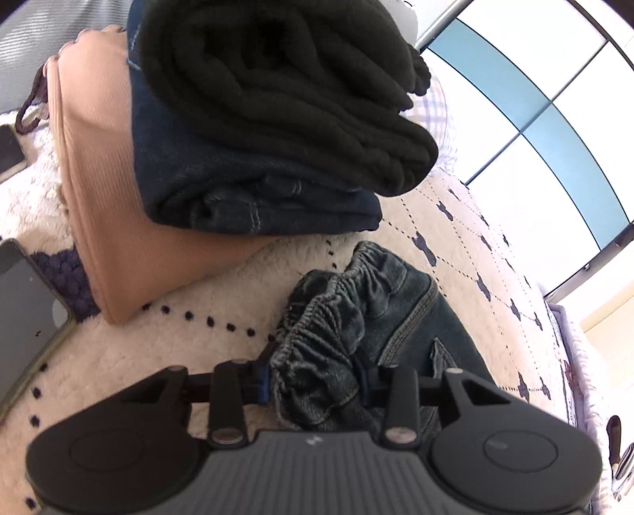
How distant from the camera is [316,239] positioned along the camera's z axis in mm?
281

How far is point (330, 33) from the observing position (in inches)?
3.26

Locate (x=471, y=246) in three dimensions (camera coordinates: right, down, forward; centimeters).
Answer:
(37.3, -7.7, 63.0)

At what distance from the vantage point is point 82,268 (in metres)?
0.14

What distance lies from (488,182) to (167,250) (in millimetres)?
1756

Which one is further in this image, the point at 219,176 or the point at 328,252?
the point at 328,252

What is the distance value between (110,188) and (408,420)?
151 mm

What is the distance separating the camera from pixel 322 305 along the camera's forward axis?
0.14 metres

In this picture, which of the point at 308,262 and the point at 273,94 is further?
the point at 308,262

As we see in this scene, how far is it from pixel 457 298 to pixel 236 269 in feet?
1.15

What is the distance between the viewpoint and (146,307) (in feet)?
0.49

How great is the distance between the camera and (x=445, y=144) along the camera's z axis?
2.555 ft

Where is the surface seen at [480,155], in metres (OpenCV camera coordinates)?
(0.944, -0.699, 1.380)

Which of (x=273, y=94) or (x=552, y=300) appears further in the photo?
(x=552, y=300)

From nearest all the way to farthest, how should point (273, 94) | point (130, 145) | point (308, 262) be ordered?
1. point (273, 94)
2. point (130, 145)
3. point (308, 262)

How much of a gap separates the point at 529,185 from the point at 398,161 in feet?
5.42

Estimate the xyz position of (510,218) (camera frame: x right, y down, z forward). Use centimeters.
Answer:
(114.0, -34.8, 141.6)

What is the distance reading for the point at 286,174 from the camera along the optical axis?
133mm

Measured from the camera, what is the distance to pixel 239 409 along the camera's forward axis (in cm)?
7.0

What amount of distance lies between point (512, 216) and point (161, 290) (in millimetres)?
1801

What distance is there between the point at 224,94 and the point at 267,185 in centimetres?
6.0

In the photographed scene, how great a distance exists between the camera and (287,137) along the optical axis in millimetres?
115

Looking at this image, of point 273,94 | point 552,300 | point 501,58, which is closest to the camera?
point 273,94
